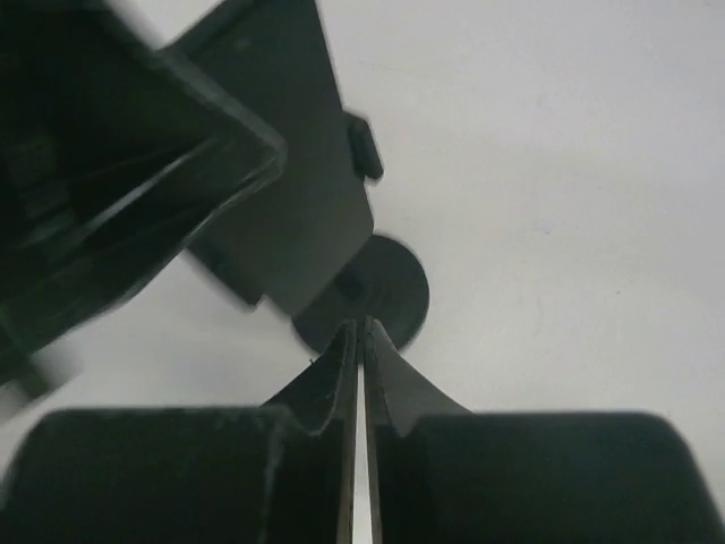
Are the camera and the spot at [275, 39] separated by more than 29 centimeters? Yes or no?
No.
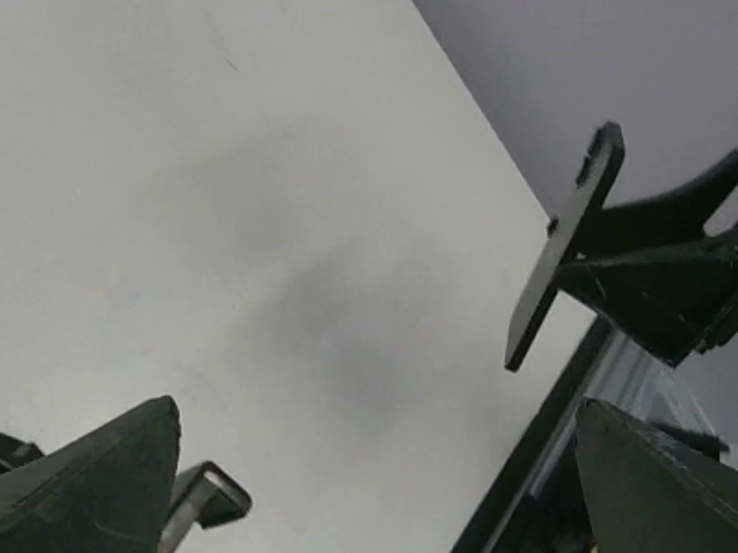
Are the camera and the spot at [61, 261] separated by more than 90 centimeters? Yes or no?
No.
